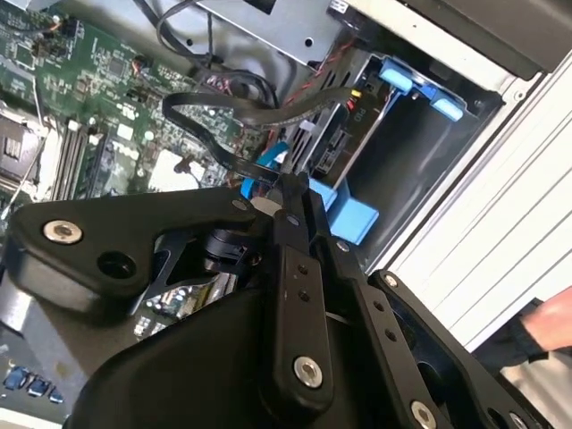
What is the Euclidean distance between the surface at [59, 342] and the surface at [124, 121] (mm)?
314mm.
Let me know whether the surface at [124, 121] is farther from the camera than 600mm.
Nope.
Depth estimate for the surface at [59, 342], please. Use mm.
63mm.
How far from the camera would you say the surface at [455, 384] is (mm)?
88mm.
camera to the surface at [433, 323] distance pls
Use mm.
105mm.
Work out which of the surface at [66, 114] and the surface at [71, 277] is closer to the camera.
The surface at [71, 277].
